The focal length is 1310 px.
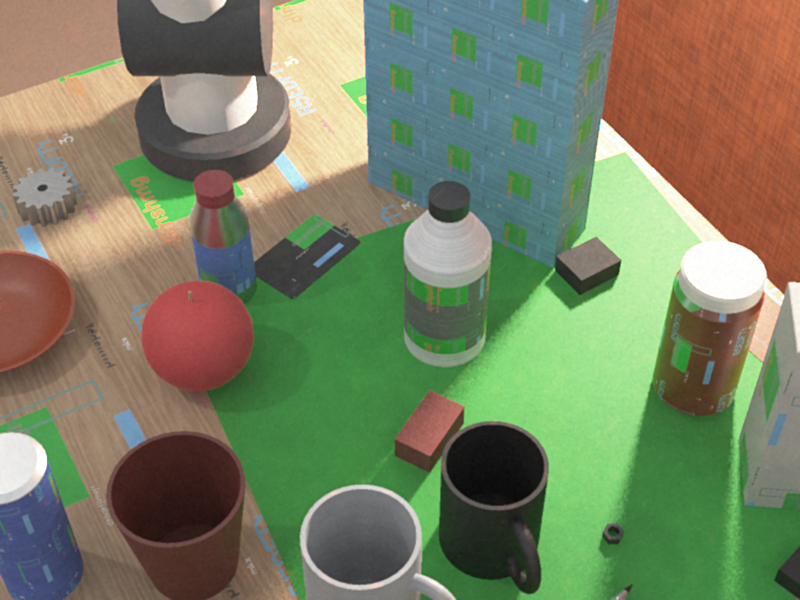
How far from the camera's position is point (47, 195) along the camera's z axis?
3.679 feet

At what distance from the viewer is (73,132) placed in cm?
121.0

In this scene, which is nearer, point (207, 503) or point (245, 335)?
point (207, 503)

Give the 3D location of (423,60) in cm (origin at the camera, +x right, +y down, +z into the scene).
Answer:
(1.8, -18.7, 102.2)

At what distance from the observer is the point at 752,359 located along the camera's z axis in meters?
1.02

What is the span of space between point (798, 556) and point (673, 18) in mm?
735

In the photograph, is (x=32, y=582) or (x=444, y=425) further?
(x=444, y=425)

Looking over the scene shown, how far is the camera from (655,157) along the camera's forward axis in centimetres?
157.8

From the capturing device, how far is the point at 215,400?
3.280 feet

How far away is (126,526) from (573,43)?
45.1cm

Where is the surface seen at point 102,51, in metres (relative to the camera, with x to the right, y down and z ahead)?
(-0.564, -0.471, 2.478)

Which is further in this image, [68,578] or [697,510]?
[697,510]

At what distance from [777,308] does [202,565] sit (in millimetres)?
511

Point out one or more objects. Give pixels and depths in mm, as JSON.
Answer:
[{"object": "block", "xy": [588, 265], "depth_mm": 1068}, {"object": "bottle", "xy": [222, 235], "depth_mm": 1002}]

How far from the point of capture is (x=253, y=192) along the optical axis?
115.5cm

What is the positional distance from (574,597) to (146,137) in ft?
1.82

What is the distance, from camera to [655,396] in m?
1.00

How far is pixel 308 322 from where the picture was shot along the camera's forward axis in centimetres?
105.2
